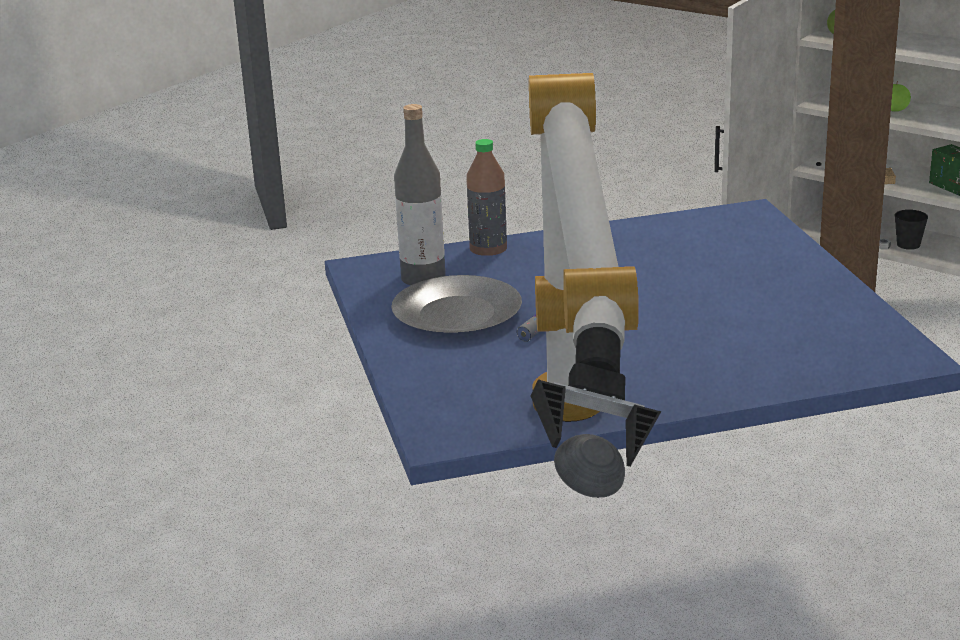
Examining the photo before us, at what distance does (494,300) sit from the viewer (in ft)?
8.072

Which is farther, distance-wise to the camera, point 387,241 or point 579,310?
point 387,241

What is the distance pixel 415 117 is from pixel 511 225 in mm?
1913

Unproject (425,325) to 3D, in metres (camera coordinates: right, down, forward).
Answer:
(-0.086, 0.009, 2.385)

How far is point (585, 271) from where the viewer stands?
1.809m

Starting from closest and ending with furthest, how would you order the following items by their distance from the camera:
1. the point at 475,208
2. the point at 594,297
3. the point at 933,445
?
the point at 594,297
the point at 475,208
the point at 933,445

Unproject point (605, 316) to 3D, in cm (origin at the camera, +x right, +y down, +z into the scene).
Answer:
(14.6, -0.4, 176.4)

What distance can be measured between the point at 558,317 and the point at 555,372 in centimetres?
9.5

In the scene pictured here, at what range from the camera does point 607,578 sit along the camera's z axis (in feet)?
9.253

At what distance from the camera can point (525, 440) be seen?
6.825ft

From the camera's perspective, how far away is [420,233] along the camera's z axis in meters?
2.493

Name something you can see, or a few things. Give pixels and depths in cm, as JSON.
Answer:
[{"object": "plate", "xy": [456, 303], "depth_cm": 246.3}, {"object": "battery", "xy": [528, 329], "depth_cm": 232.9}]

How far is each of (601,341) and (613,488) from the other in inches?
7.45

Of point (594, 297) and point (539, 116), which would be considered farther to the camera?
point (539, 116)

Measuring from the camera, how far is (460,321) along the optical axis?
240.4cm

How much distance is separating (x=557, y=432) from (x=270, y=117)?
2750 millimetres

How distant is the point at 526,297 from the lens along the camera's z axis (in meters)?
2.482

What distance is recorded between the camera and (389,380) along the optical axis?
2.249 metres
